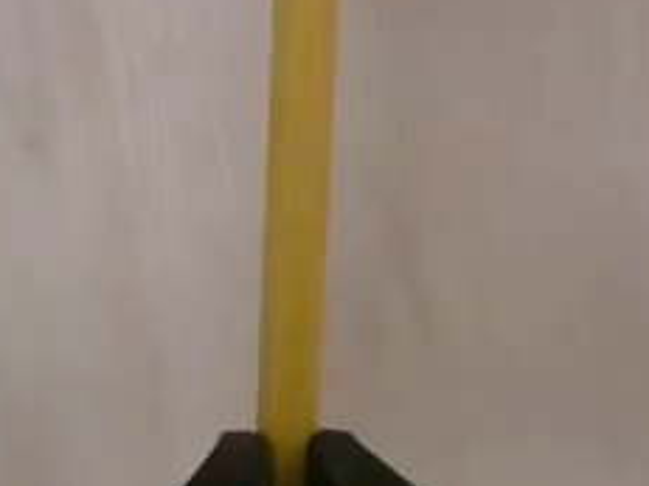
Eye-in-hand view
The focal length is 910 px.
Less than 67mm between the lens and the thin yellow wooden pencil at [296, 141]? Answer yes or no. no
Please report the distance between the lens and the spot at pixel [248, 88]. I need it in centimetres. 15.7cm from the camera.
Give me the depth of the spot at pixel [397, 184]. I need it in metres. The camera is 0.156m from the spot at pixel [397, 184].
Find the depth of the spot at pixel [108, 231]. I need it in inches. Looks like 6.2in.
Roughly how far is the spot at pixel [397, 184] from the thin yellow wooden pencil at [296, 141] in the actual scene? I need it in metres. 0.052m or so.
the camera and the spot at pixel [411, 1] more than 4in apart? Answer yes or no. yes
